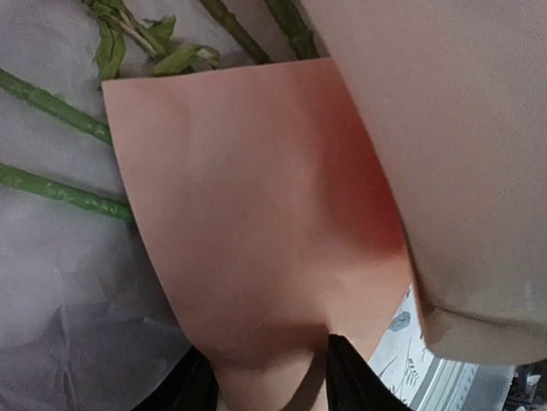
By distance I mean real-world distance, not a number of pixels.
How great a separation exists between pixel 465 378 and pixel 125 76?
0.377 metres

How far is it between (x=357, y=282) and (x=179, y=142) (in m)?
0.088

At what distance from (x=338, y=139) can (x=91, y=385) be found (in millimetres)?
134

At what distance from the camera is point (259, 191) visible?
3.88 inches

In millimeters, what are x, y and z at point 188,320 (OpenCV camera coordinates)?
(-26, 37, 84)

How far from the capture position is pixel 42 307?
0.220 ft

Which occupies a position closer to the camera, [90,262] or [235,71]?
[90,262]

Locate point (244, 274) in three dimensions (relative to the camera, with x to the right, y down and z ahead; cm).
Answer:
(-0.9, 2.4, 9.3)

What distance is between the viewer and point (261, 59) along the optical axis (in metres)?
0.115

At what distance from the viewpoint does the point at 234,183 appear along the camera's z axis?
9.4 cm

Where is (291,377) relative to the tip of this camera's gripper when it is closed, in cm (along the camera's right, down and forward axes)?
(0.7, 1.3, 0.0)

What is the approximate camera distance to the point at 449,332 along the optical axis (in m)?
0.066

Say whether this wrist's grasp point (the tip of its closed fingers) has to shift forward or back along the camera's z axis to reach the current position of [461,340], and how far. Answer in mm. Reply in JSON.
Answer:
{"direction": "back", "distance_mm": 31}

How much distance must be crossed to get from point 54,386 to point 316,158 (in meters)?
0.128

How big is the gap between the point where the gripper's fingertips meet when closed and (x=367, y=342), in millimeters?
48

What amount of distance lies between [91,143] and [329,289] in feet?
0.326

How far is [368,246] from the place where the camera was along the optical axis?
121 millimetres

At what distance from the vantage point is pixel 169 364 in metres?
0.086

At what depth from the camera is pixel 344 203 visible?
0.117 m

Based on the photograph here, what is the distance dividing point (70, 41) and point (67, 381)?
0.382 feet

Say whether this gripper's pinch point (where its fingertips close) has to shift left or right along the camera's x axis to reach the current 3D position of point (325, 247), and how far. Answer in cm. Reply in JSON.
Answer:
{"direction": "right", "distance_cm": 2.0}

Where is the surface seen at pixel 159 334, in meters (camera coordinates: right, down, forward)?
(-0.037, 0.044, 0.086)

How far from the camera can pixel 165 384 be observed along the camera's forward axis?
62 millimetres

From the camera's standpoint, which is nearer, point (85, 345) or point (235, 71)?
point (85, 345)

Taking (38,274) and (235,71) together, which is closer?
(38,274)
